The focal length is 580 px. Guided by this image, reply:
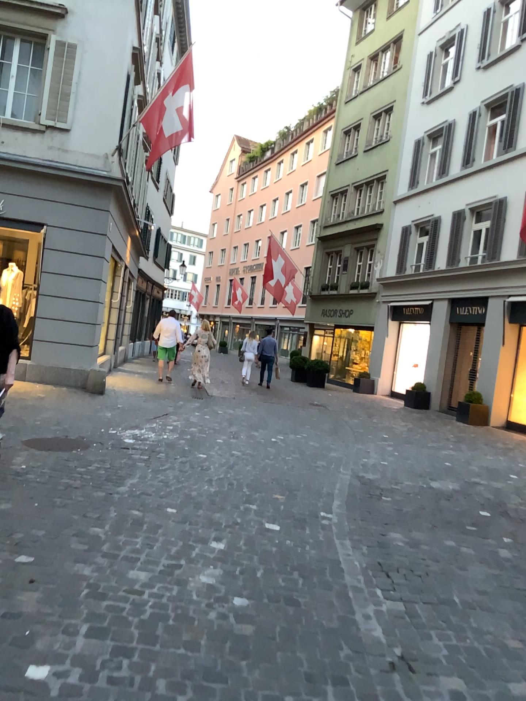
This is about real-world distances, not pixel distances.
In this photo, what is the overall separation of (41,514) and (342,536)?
2.12 m

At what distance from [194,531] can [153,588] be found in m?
0.96

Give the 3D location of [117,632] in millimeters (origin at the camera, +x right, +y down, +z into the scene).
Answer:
(-612, 1231, 2467)

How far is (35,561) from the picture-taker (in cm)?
303

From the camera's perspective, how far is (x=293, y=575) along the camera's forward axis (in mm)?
3424

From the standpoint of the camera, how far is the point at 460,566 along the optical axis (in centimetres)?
397

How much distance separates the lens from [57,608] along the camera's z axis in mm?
2582

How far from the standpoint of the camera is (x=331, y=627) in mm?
2861

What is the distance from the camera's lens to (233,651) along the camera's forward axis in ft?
8.13

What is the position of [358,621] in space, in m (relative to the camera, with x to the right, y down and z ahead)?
(0.49, 1.42, 2.96)

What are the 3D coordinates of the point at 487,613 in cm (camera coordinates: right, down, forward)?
(127, 152, 327)

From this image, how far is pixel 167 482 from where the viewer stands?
4980 millimetres

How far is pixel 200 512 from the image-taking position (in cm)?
432

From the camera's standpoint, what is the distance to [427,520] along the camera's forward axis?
500 cm
